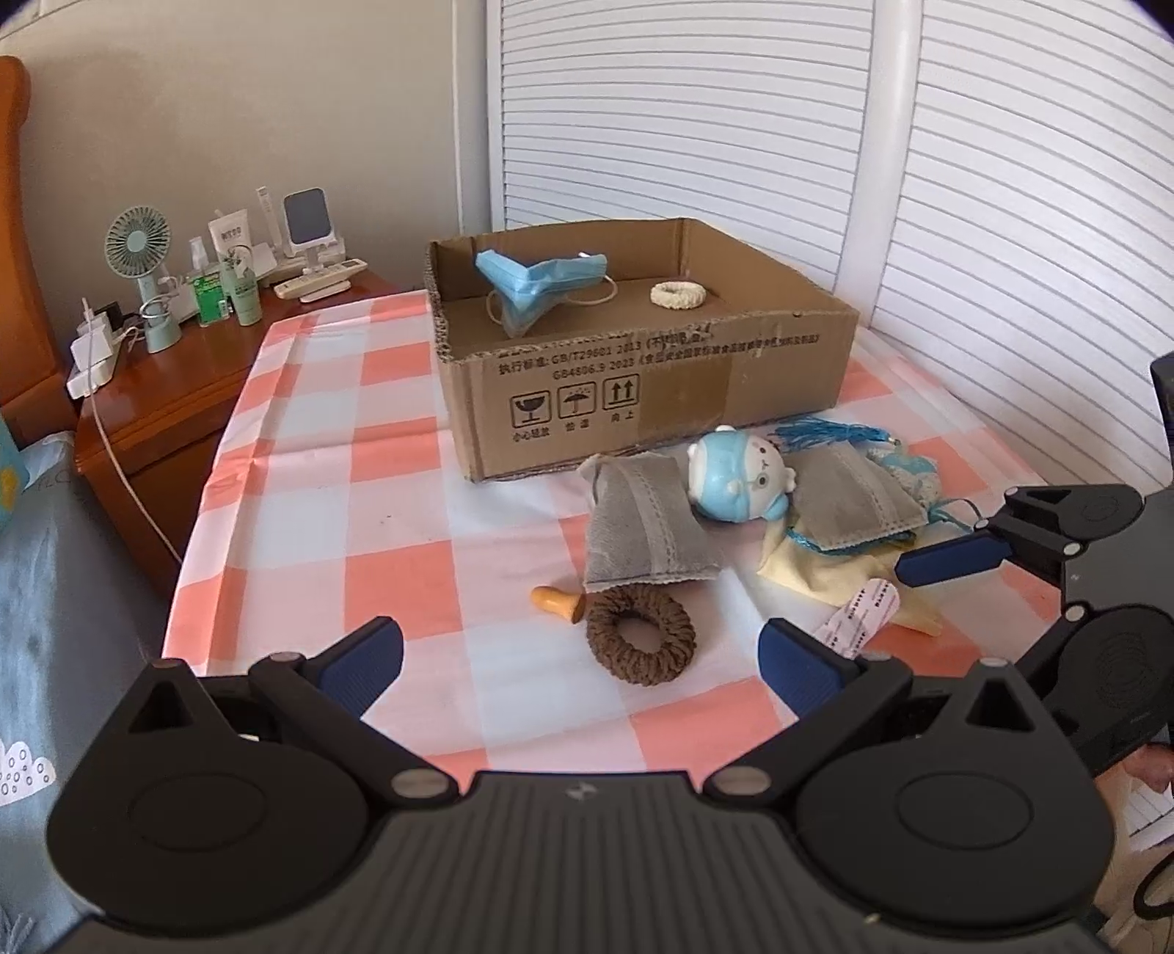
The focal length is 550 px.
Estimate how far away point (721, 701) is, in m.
0.200
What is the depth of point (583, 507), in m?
0.285
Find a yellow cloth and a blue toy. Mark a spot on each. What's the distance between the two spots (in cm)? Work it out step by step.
Yellow cloth: at (825, 577), depth ~ 23.8 cm
Blue toy: at (739, 478), depth ~ 24.9 cm
Gap in the image plane ~ 6.2 cm
Depth gap = 24.9 - 23.8 = 1.1 cm
Total distance = sqrt(gap in the image plane**2 + depth gap**2) = sqrt(6.2**2 + 1.1**2) = 6.3 cm
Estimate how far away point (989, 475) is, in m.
0.299
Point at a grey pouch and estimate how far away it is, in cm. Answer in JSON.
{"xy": [850, 501], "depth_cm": 25.2}
